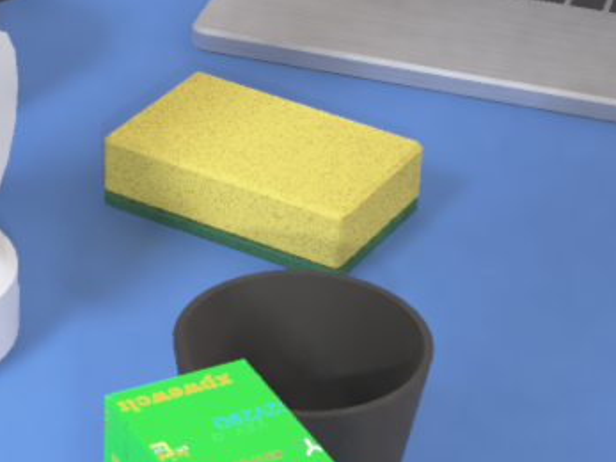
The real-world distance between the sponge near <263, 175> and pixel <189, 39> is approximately 0.183 meters.
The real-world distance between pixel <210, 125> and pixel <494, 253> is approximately 0.126 meters.
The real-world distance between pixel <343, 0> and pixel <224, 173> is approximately 0.209 meters.
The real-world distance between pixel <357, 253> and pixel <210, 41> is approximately 0.187 meters.
